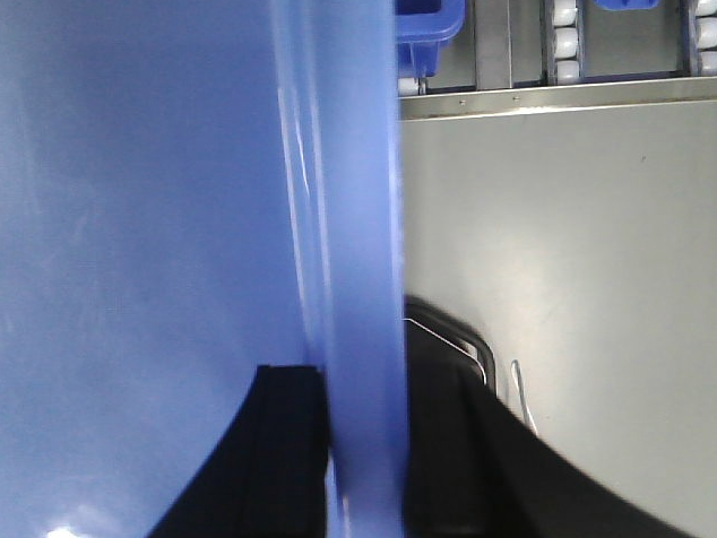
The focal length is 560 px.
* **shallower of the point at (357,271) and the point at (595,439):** The point at (357,271).
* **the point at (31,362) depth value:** 17.9 cm.
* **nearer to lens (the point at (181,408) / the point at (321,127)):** The point at (321,127).
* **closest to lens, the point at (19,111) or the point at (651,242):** The point at (19,111).
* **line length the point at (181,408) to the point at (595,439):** 98.6 cm.
